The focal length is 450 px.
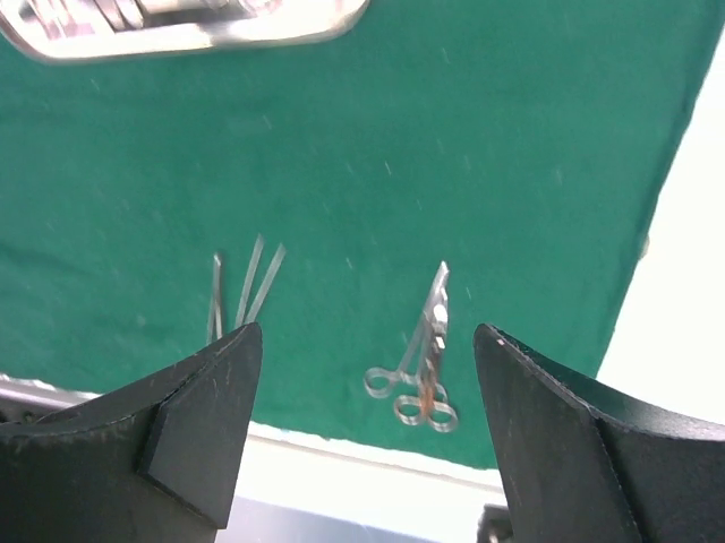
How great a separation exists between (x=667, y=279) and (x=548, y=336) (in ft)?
0.273

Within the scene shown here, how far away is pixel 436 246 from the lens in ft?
0.993

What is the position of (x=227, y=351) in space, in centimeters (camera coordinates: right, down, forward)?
(-3.7, 1.9, 11.4)

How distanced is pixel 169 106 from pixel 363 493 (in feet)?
1.326

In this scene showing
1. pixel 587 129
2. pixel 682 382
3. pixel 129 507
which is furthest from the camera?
pixel 682 382

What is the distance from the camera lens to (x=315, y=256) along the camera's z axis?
0.327 meters

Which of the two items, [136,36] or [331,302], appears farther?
[331,302]

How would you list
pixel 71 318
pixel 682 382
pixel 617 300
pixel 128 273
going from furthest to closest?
pixel 71 318
pixel 128 273
pixel 682 382
pixel 617 300

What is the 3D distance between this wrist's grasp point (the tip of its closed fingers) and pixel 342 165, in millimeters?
167

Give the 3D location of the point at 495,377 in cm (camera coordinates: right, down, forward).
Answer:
(3.5, 2.8, 12.4)

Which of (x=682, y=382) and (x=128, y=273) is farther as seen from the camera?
(x=128, y=273)

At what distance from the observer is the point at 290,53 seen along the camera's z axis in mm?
260

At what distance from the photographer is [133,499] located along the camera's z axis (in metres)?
0.070

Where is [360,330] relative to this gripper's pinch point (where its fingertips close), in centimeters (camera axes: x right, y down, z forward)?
(-0.7, 2.3, 20.3)

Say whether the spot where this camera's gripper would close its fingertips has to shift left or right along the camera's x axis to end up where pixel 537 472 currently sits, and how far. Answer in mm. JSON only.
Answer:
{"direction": "right", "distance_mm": 36}

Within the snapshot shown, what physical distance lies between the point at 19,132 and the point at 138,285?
139mm

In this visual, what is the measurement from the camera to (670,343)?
30.6 cm

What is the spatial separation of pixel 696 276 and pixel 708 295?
18mm

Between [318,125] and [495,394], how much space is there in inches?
8.32

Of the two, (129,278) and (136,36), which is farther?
(129,278)

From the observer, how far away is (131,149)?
1.029 feet

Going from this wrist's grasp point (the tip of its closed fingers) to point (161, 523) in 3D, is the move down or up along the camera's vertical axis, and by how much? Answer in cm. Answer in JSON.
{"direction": "down", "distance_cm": 2.6}

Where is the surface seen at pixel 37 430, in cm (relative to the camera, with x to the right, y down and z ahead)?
(-4.2, 1.9, 5.6)

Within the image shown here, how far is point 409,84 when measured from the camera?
0.255 m

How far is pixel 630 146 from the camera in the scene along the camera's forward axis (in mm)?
248

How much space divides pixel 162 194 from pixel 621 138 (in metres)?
0.305

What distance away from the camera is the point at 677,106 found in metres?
0.234
